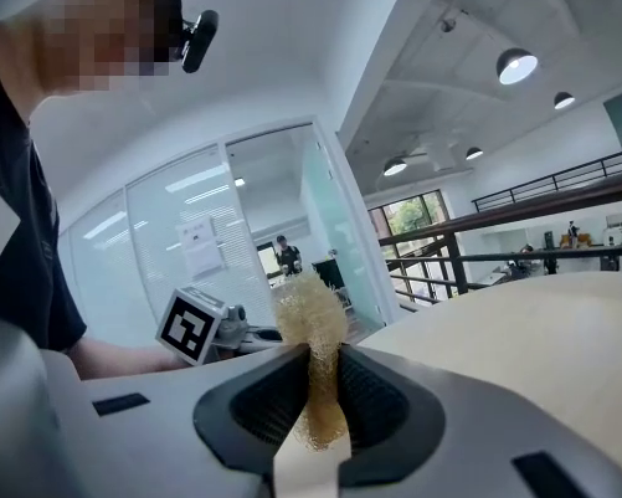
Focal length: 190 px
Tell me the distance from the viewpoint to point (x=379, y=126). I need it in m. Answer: 3.53 m.
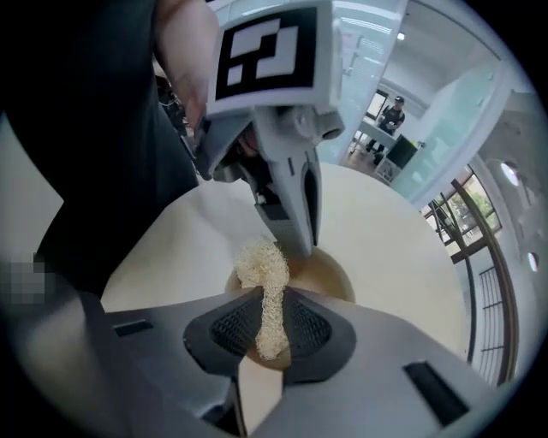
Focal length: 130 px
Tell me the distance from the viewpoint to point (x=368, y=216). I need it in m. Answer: 0.25 m.
